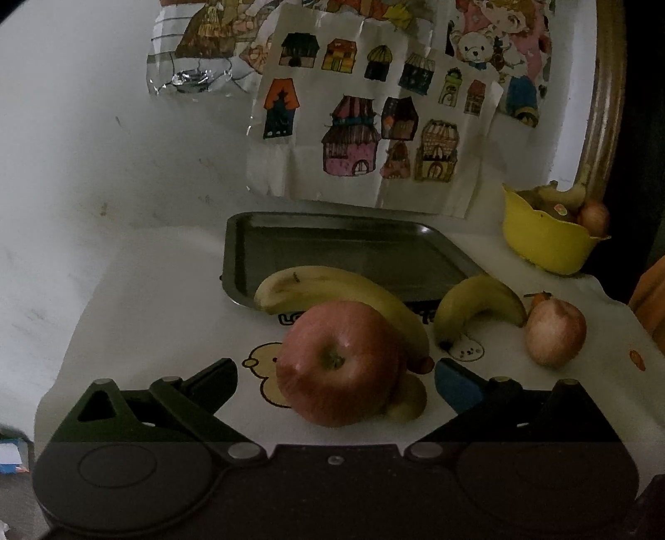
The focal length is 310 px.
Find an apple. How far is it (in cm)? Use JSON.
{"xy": [340, 359], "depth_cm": 14.5}
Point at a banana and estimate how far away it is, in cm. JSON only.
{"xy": [479, 293], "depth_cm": 27.0}
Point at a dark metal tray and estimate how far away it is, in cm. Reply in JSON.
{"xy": [407, 257], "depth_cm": 39.8}
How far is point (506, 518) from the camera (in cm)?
3.5
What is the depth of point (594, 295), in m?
0.404
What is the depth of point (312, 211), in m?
0.429
